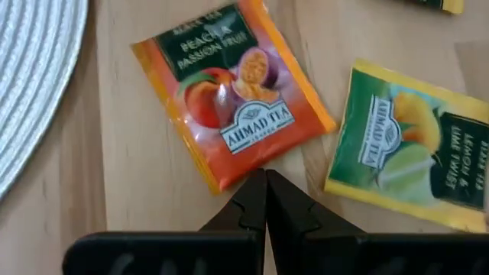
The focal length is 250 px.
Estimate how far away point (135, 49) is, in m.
0.107
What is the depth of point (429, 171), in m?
0.109
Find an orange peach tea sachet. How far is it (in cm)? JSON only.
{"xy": [237, 92], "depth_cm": 10.6}
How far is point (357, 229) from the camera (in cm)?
6.1
